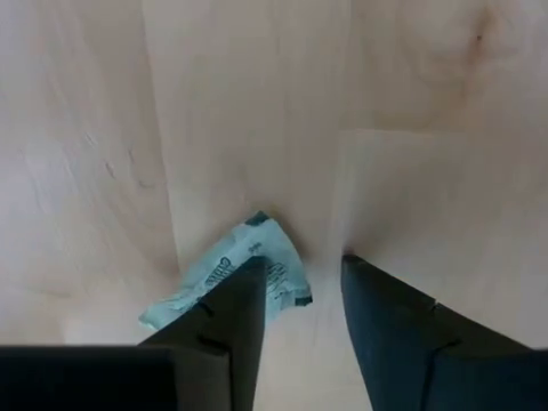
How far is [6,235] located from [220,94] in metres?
0.09

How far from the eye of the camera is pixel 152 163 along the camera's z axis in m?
0.09

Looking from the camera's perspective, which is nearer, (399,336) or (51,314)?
(399,336)

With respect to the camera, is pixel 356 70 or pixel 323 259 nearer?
pixel 356 70

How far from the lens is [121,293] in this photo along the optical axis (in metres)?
0.13

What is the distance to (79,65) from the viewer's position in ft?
0.27

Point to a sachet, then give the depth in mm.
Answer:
(247, 242), 99 mm

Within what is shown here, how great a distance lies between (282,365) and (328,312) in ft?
0.11

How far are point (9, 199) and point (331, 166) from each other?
0.10 m

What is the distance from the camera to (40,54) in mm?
83

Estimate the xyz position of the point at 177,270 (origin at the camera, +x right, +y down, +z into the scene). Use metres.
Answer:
(-0.030, 0.020, 0.115)

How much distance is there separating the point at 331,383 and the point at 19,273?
0.12 metres

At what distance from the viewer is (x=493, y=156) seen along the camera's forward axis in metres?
0.08

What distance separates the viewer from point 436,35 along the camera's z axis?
0.07 metres

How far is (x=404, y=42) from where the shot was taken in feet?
0.23

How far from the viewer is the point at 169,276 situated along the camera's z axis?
0.12 m

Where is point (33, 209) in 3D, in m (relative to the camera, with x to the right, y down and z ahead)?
(-0.073, 0.001, 0.110)
